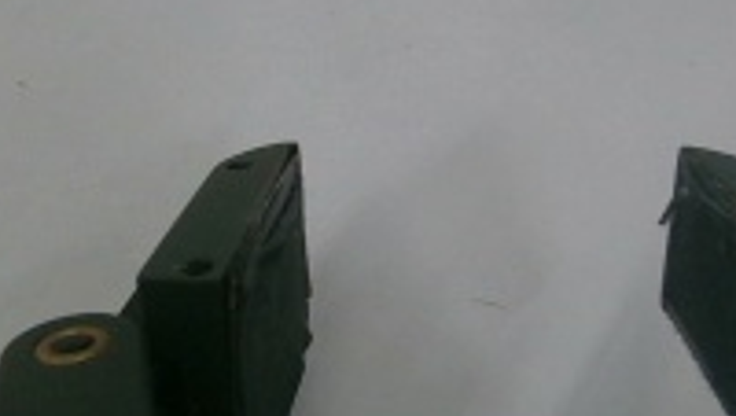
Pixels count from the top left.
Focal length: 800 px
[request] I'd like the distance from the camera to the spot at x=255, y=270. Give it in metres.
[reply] 0.083 m.
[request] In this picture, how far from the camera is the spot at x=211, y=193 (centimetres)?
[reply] 9.3 cm.
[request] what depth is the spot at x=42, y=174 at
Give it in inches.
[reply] 5.1 in.
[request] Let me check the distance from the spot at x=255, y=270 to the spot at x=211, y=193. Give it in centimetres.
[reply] 1.4 cm.
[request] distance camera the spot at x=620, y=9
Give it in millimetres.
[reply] 156 mm.
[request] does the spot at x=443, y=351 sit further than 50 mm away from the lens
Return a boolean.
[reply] True
